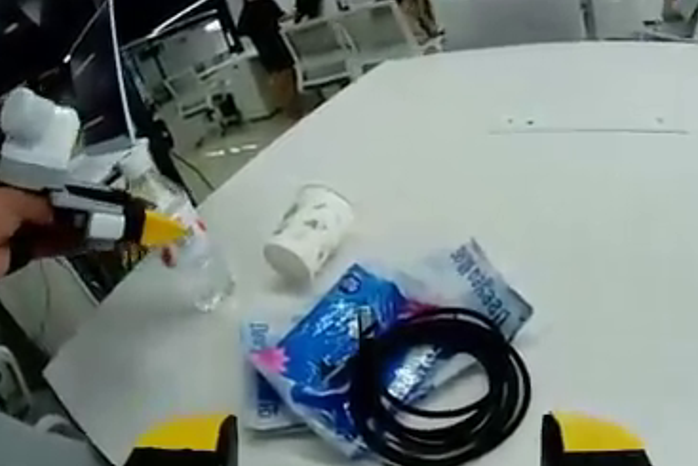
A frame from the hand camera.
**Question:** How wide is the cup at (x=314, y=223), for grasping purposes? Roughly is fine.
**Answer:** 2 inches

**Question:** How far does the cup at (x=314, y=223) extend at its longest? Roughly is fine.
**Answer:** 4 inches

